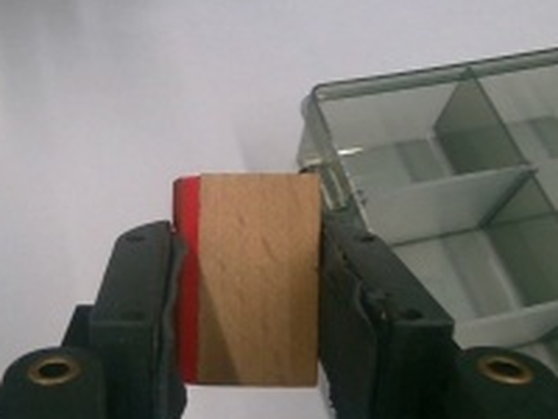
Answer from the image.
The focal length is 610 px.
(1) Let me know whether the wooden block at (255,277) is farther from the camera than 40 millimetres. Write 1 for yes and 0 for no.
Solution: 1
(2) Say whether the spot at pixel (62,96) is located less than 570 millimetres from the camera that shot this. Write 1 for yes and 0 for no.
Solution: 1
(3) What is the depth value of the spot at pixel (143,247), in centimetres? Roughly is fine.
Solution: 9 centimetres.
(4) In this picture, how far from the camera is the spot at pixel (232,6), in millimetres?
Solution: 304 millimetres.
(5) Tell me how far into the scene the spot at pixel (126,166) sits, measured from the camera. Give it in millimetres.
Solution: 246 millimetres.
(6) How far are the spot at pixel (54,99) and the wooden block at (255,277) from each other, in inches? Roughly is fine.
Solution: 8 inches.
